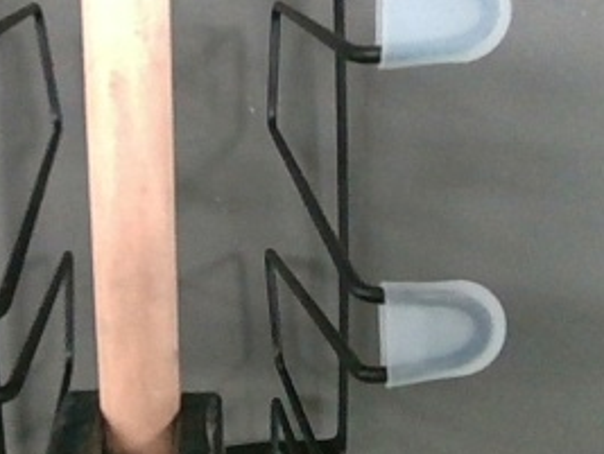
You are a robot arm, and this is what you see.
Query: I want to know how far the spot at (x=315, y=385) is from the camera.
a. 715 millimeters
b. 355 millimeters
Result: b. 355 millimeters
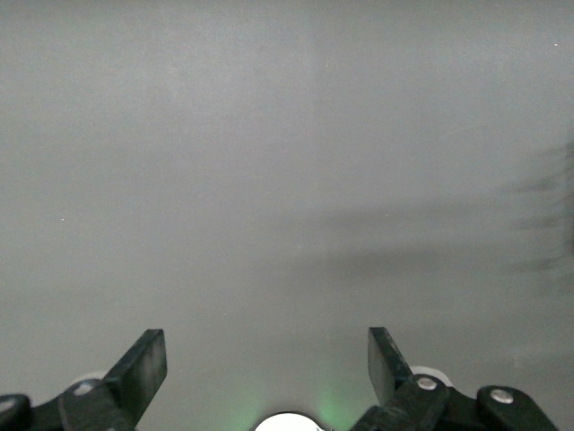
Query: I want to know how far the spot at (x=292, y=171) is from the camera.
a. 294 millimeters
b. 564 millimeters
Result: b. 564 millimeters
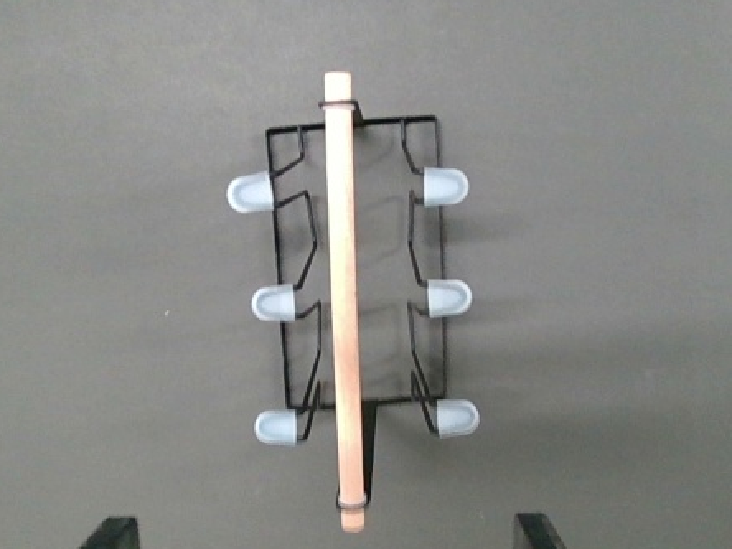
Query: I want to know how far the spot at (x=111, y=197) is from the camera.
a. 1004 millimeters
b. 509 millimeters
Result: b. 509 millimeters
